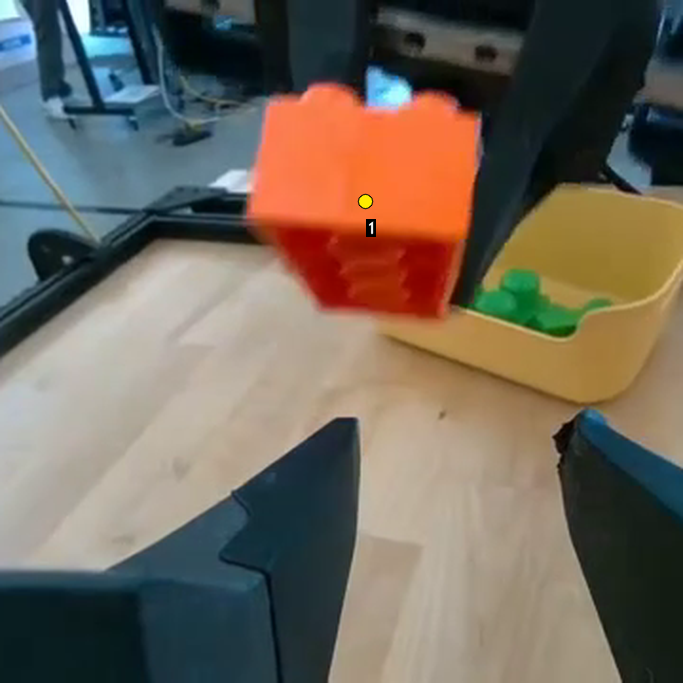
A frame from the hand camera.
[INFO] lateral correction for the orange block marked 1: Left by 1.6 centimeters
